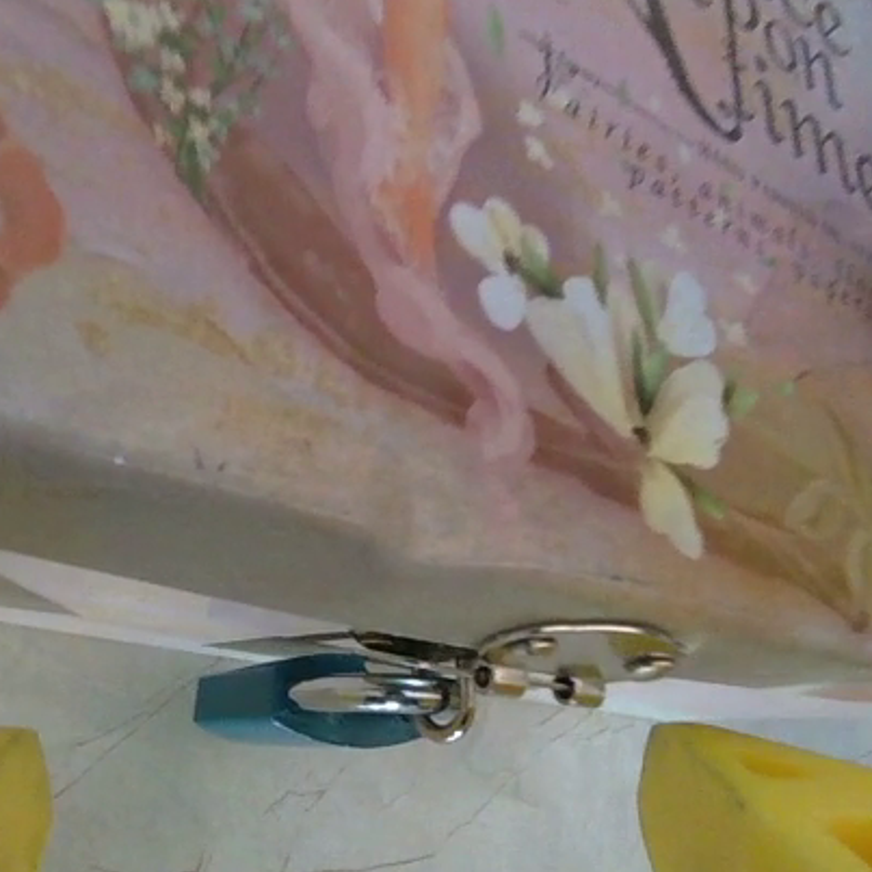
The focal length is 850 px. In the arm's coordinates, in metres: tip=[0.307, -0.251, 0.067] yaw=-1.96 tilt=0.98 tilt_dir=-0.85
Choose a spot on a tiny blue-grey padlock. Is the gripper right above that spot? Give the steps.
Tiny blue-grey padlock: at (304, 699)
Spot straight below the gripper: (172, 778)
Error right in the picture ≈ -0.002 m
Error up in the picture ≈ 0.008 m
Picture right, in the arm's axes = (cos(yaw), sin(yaw)) = (cos(-1.96), sin(-1.96)) = (-0.379, -0.925)
Picture up, in the arm's axes = (-sin(yaw), cos(yaw)) = (0.925, -0.379)
Move = error right × picture right + error up × picture up = -0.002 × (-0.379, -0.925) + 0.008 × (0.925, -0.379) = (0.008, -0.001) m
Goal = tip + move = (0.307, -0.251) + (0.008, -0.001) = (0.315, -0.252) m
Distance to move = √(0.008² + (-0.001)²) = 0.008 m
Lined up (within 0.02 m)? 0.008 < 0.02, so yes
